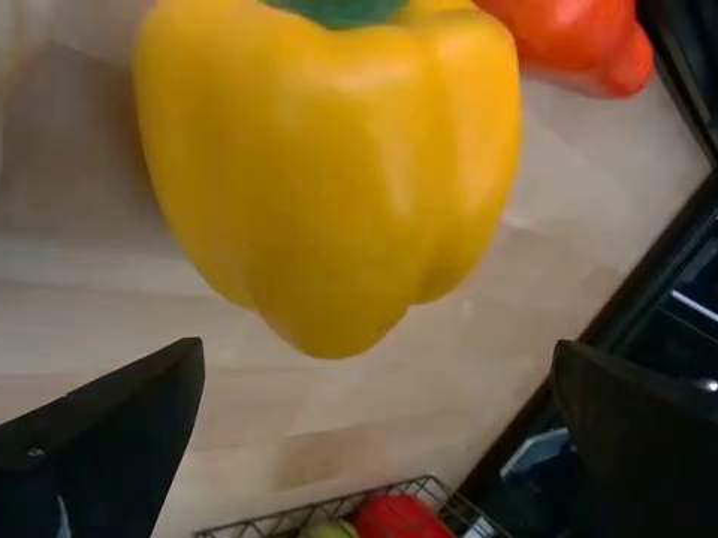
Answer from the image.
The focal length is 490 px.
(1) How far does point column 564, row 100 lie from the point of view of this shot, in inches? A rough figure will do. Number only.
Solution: 8
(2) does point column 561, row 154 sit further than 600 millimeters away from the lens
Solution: Nope.
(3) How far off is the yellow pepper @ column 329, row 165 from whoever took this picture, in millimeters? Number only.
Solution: 79
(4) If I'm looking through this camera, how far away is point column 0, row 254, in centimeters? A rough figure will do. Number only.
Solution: 11
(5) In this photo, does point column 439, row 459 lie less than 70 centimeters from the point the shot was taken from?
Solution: Yep.
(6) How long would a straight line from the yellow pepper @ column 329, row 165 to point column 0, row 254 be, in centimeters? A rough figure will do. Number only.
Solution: 9
